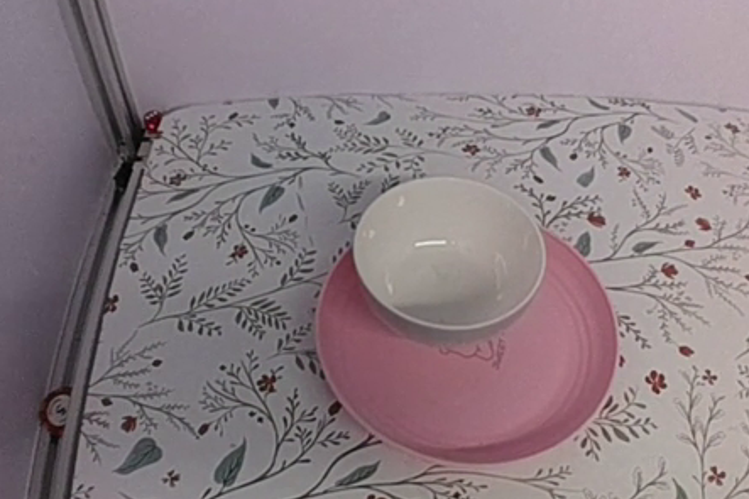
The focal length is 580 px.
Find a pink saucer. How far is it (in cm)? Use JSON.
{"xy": [499, 400], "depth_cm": 35.6}
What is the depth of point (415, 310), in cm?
37.2
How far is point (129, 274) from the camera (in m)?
0.407
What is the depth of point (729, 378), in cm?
37.3
